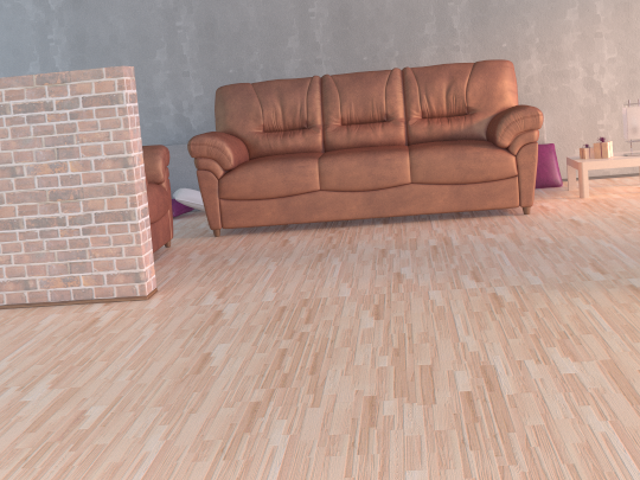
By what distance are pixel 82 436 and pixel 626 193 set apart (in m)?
5.08

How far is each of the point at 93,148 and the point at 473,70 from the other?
3.30 meters

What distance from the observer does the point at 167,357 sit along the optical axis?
3658mm

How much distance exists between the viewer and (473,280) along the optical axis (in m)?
4.59

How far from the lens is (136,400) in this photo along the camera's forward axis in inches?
125

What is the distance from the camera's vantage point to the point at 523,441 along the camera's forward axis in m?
2.58

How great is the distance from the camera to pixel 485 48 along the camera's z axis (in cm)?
803

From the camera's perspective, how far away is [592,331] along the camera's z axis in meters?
3.57

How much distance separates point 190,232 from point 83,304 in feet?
7.33

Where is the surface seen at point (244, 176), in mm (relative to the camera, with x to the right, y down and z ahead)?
(-471, -400, 6533)

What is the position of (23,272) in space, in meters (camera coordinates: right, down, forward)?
(-1.36, 0.15, 4.76)

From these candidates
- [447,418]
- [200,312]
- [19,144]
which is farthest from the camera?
[19,144]

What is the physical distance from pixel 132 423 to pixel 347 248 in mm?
2936

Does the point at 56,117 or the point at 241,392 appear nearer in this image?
the point at 241,392

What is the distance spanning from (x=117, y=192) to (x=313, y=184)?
204 centimetres

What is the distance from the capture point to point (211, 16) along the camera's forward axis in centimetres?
814

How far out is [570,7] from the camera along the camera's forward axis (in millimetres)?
7944

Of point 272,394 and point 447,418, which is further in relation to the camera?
point 272,394

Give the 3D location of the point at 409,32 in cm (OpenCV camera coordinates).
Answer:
(68, -159, 805)

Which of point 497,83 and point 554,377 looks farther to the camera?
point 497,83

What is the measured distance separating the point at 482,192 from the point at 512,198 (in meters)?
0.18

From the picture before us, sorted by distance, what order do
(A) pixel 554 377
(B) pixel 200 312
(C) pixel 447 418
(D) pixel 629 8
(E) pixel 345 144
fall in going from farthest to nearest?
(D) pixel 629 8 → (E) pixel 345 144 → (B) pixel 200 312 → (A) pixel 554 377 → (C) pixel 447 418

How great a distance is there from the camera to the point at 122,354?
374cm
